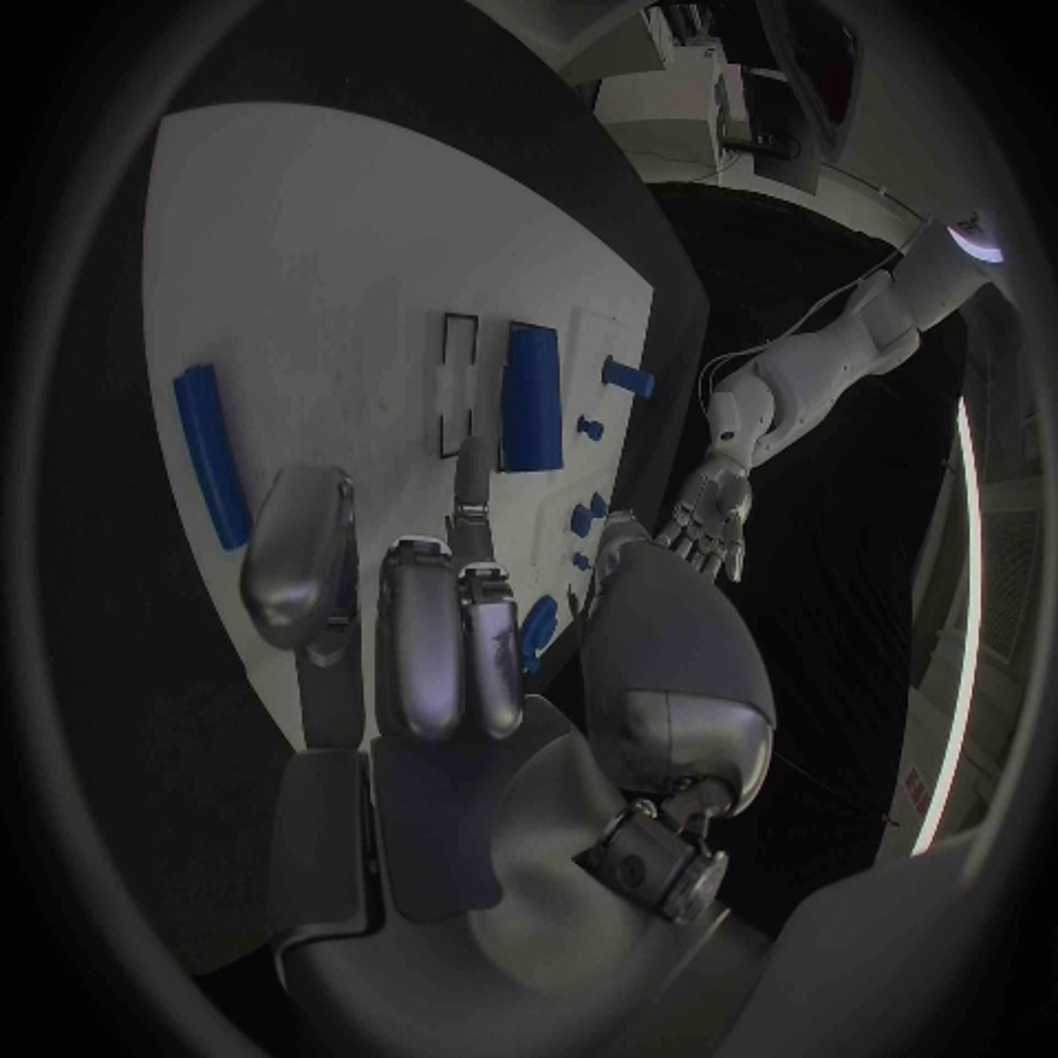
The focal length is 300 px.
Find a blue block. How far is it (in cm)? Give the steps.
Position in the image: (530, 395)
Edge pixels: (501, 397), (558, 397)
Apparent size = 558 − 501 = 57 px
True size ≈ 3.0 cm
Distance from the camera = focal length × true size / apparent size = 300 × 3.0 / 57 = 15.8 cm
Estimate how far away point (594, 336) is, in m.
0.206
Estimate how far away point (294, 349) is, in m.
0.080
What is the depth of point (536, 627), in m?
0.303
